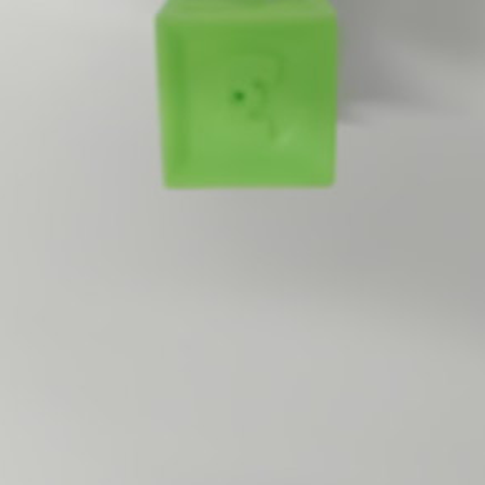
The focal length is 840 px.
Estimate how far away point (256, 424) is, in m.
0.41
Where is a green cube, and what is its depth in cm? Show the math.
Position in the image: (248, 62)
Opposite edges: (161, 91), (337, 88)
Apparent size = sqrt((337 - 161)^2 + (91 - 88)^2) = 176 px
Physical size: about 5.3 cm
Distance from the camera = focal length * physical size / apparent size = 840 * 5.3 / 176 = 25.3 cm
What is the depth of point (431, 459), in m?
0.41
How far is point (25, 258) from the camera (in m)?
0.38
